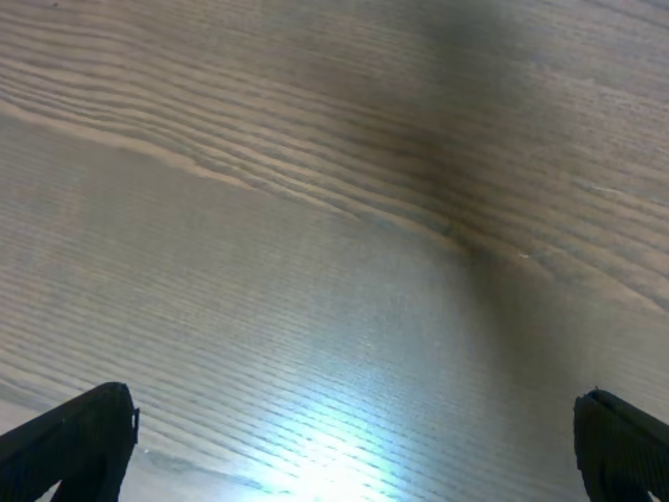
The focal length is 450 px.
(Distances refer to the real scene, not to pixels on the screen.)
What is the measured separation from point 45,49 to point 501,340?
1.307 feet

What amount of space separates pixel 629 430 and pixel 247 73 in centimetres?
32.6

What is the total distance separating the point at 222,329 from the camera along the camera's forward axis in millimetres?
316

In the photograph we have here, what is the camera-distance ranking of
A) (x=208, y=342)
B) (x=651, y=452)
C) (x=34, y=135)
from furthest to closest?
(x=34, y=135)
(x=208, y=342)
(x=651, y=452)

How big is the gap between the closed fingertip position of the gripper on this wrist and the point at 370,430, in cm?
22.2

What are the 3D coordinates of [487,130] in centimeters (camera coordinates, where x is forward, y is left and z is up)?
(31.3, -10.7, 8.5)

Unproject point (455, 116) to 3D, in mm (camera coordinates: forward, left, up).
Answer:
(316, -85, 95)

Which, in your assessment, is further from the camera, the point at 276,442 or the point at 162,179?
the point at 162,179

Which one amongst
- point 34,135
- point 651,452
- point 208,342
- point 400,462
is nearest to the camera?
point 651,452

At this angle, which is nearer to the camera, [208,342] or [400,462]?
[400,462]

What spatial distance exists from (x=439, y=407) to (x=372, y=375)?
4.9 cm

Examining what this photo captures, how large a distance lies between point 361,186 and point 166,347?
0.577 feet

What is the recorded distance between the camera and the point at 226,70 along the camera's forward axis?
13.25 inches

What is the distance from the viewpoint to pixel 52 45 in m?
0.352

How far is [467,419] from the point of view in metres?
0.293

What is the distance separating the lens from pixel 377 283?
0.309 metres

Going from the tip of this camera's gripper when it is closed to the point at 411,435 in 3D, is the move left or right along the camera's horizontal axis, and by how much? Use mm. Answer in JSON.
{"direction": "right", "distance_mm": 48}

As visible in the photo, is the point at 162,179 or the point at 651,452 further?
the point at 162,179

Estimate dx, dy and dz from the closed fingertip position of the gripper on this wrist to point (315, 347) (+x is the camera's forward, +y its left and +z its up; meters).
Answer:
(0.213, 0.016, -0.032)

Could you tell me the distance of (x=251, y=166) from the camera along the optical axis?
1.071 feet

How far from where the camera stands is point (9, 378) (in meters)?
0.327

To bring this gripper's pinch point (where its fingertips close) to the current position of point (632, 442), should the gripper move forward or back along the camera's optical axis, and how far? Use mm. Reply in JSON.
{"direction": "back", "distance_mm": 21}

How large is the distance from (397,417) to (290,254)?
13.1 cm

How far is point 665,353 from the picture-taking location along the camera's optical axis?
0.285 m

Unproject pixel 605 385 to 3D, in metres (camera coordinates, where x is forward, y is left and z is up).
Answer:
(0.287, -0.178, -0.088)

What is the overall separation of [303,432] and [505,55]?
0.980 feet

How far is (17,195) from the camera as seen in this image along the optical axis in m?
0.341
